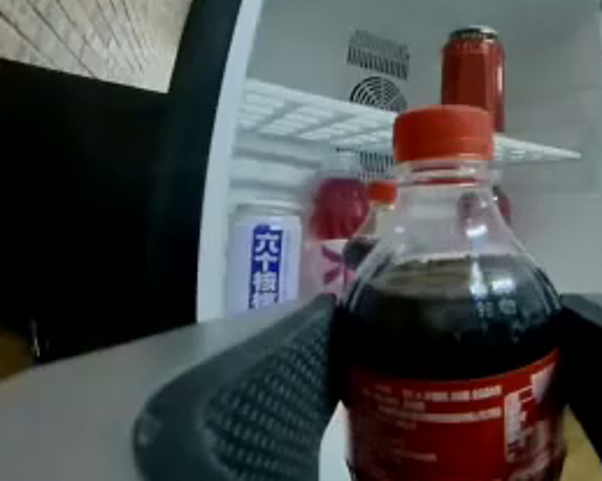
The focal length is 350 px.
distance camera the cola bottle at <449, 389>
I'd estimate 8.9 centimeters.
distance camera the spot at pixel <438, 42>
I'd estimate 38.8 centimeters.
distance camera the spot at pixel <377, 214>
I'd estimate 25.8 centimeters.
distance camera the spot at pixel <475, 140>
I'd estimate 8.7 centimeters.
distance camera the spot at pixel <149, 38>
I'd estimate 169.3 centimeters.
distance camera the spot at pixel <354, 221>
I'd estimate 33.1 centimeters.
